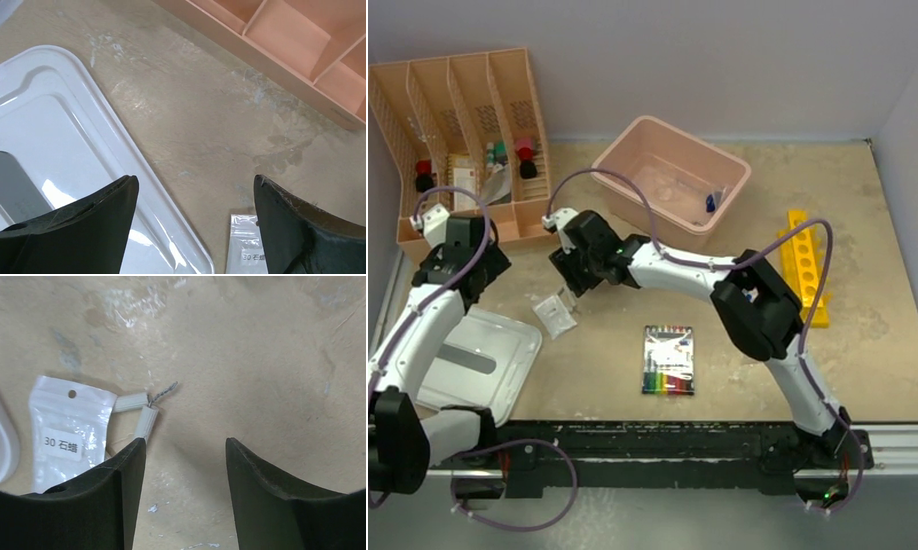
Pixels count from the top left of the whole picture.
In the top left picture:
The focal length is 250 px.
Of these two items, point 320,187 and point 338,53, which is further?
point 320,187

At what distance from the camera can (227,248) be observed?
26.1cm

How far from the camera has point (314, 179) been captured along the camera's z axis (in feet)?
0.863

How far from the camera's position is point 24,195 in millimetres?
232

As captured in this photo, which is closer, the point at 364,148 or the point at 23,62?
the point at 23,62

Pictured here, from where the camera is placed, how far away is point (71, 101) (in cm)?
23.2

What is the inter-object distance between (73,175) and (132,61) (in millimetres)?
120

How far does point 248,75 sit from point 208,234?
6.86 inches

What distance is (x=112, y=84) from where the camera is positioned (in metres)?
0.245

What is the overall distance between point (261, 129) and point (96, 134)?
16.4 cm

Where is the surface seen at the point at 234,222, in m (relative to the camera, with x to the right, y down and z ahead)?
(0.054, 0.089, 0.251)

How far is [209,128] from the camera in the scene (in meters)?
0.253

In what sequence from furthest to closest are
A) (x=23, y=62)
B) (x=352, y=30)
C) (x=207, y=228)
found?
(x=207, y=228)
(x=23, y=62)
(x=352, y=30)

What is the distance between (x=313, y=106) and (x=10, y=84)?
29.2 cm

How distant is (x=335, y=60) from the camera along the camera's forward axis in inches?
7.84

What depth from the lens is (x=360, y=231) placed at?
62 millimetres

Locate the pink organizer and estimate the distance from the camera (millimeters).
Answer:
[328,51], 218 millimeters

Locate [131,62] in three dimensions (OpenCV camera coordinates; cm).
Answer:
(-4.9, -7.2, 24.5)
